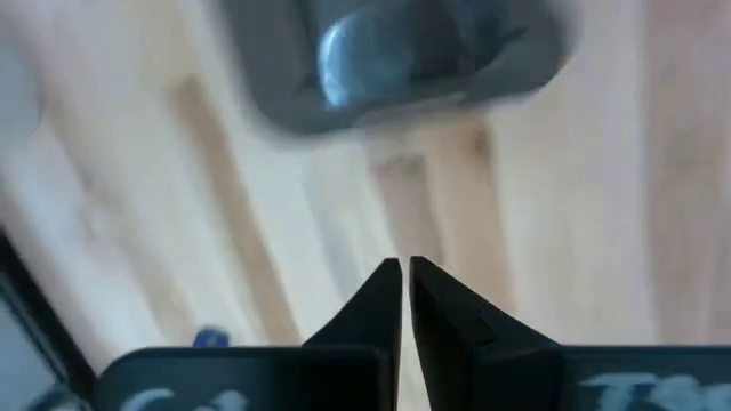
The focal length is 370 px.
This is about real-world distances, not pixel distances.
How far off is the point at [528, 186] from the point at [197, 235]? Use a full sentence.
The point at [197, 235] and the point at [528, 186] are 23.6 cm apart.
How far off is the point at [532, 287] from the dark grey basket @ [399, 57]? Use a full sentence.
The dark grey basket @ [399, 57] and the point at [532, 287] are 17.3 cm apart.
How far off is the point at [71, 111] from the point at [80, 351]? Use a full sentence.
The point at [80, 351] and the point at [71, 111] are 22.1 cm apart.
How far off is the point at [459, 154] from the point at [565, 177]? Use a full sentence.
The point at [565, 177] and the point at [459, 154] are 6.5 cm apart.
Of the two, the dark grey basket @ [399, 57] and the point at [80, 351], which one is farther back? Use a full sentence.
Depth comparison of the dark grey basket @ [399, 57] and the point at [80, 351]: the farther is the point at [80, 351].
Let me know the depth of the point at [565, 177]. Use a full sentence.
The camera is separated from the point at [565, 177] by 22.4 cm.
